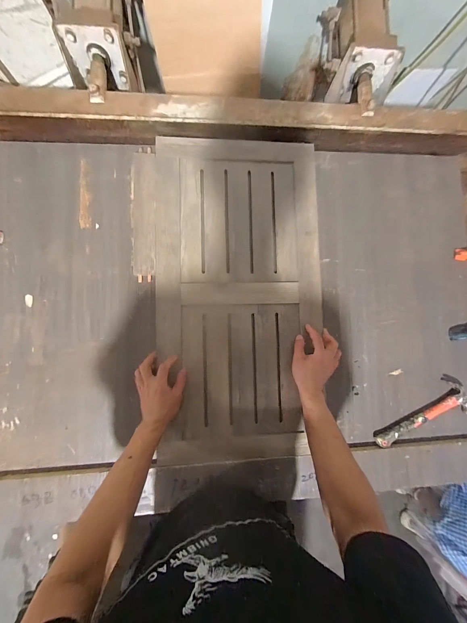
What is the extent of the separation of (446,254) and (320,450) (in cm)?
60.9

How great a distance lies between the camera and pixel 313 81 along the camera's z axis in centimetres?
89.9

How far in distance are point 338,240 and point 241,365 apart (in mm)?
412

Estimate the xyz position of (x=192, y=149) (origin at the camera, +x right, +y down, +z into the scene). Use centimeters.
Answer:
(-10.1, -39.5, 56.4)

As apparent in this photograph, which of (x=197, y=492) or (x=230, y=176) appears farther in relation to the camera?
(x=230, y=176)

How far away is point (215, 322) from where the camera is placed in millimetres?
544

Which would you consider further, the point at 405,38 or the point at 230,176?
the point at 405,38

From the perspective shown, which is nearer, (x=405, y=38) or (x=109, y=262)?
(x=109, y=262)

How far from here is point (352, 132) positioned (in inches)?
23.21

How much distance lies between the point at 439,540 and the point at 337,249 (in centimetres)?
141.4

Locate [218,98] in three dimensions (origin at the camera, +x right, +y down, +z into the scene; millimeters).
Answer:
(-38, -529, 576)

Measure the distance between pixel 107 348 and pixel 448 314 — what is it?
0.86 meters

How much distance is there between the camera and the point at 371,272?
1.986ft

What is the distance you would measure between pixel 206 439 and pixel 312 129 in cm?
81.6

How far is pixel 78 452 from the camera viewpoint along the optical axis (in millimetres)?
509

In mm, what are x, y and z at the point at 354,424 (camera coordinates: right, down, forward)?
(292, 272, 560)

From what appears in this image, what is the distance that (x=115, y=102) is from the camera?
56.4 cm

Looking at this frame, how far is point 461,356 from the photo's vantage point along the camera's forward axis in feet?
1.97

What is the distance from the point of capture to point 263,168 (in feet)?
1.89

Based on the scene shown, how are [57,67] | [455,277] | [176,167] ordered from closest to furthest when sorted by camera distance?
[176,167] → [455,277] → [57,67]

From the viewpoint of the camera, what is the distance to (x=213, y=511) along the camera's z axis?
0.48 meters

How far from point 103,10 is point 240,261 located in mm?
628

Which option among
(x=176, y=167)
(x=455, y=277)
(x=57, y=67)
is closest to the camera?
(x=176, y=167)
